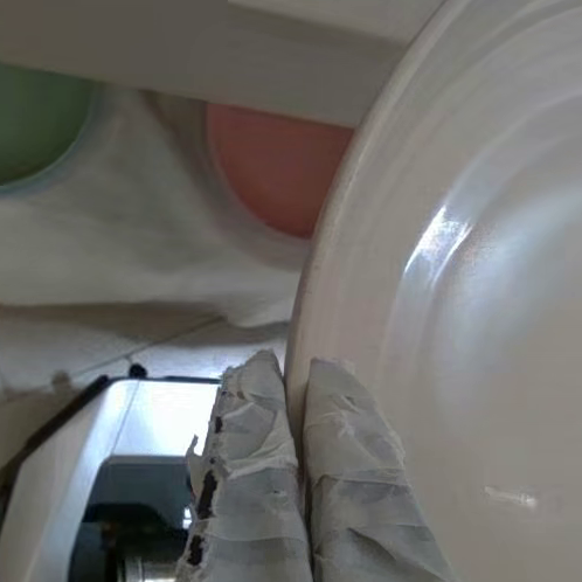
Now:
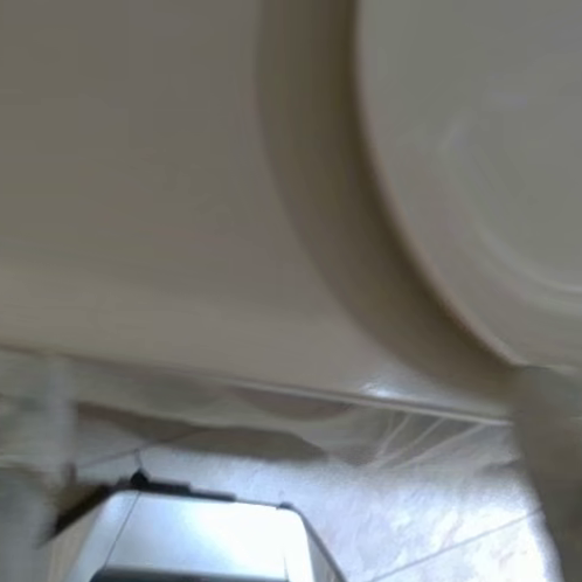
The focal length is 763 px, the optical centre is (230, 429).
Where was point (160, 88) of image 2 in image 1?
out of view
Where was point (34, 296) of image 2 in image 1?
out of view
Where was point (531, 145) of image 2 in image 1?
out of view
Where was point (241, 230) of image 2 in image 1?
out of view
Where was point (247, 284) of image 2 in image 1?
out of view
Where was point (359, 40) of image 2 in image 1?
out of view
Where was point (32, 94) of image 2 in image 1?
out of view
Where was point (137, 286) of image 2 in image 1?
out of view
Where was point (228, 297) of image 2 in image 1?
out of view
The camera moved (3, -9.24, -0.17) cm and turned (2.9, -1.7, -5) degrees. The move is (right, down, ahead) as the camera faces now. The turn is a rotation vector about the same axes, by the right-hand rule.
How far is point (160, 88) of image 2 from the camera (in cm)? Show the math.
Same point in image 1: out of view, so can't triangulate
Estimated depth ~ 20.9 cm
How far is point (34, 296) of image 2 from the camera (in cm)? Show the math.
Same point in image 1: out of view, so can't triangulate
Estimated depth ~ 20.0 cm
